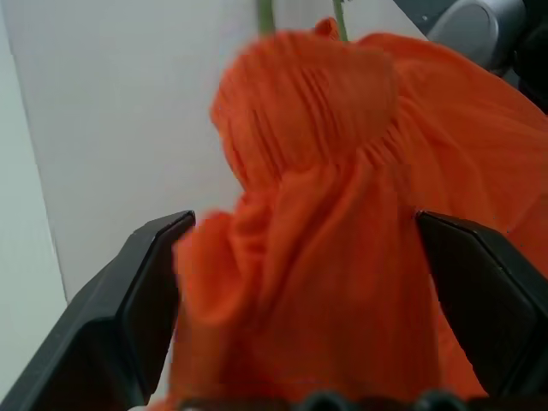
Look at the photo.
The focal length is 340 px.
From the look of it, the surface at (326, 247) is 7.5 cm from the camera.
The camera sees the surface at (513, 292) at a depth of 6.6 cm.
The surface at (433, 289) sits 9.9 cm from the camera.
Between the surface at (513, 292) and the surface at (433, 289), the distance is 3.4 cm.
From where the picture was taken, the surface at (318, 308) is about 7.4 cm away.
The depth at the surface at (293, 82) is 8.3 cm.
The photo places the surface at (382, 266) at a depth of 8.7 cm.
